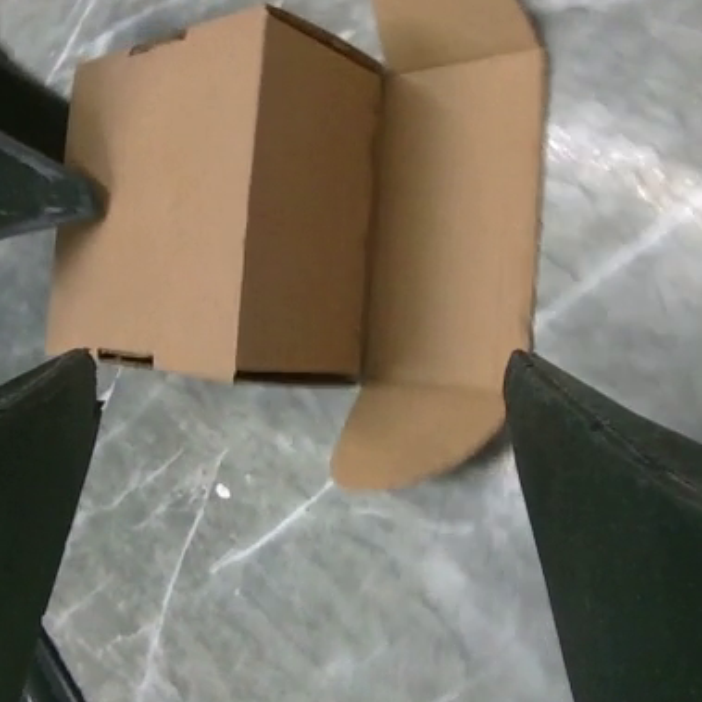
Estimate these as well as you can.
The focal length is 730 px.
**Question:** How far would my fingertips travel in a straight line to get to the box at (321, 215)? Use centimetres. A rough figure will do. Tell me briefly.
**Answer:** The separation between the fingertips and the box at (321, 215) measures 9 cm.

